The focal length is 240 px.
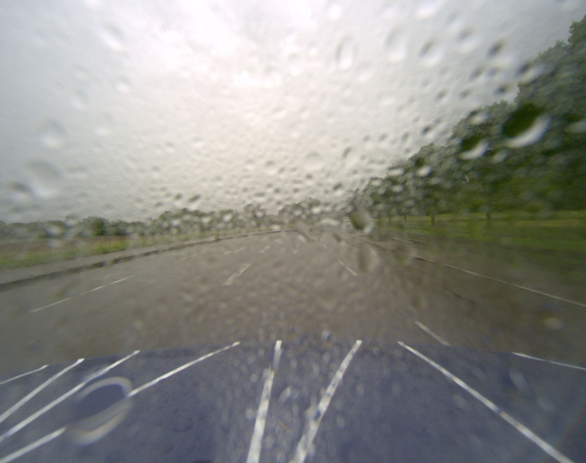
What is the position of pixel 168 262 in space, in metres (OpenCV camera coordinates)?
(-5.67, 1.40, 10.50)

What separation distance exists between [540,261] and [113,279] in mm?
18181

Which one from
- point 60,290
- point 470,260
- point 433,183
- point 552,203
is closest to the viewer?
point 60,290

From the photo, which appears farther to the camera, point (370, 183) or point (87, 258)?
point (370, 183)

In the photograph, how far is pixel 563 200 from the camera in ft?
207

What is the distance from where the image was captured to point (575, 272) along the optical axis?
10758 millimetres

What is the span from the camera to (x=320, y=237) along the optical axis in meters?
21.6

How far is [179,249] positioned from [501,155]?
2392cm

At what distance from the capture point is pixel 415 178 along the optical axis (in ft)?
110

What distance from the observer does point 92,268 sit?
9.45 metres

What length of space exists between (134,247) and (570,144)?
85.6 feet

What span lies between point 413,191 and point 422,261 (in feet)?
90.5

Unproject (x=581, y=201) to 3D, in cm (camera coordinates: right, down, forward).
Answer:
(6693, -725, 5937)

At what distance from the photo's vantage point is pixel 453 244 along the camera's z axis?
58.9 ft

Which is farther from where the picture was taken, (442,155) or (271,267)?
(442,155)

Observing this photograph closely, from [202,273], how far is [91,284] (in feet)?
10.6

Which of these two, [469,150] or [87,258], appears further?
[469,150]

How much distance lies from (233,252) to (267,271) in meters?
5.55

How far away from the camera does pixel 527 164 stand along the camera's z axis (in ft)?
54.7

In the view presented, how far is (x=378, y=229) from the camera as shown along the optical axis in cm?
3458

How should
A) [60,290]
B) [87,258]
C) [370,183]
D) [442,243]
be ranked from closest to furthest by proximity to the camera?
[60,290] → [87,258] → [442,243] → [370,183]

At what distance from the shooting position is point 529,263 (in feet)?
41.3

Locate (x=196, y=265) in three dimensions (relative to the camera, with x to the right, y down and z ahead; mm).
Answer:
(-3897, 1358, 9308)
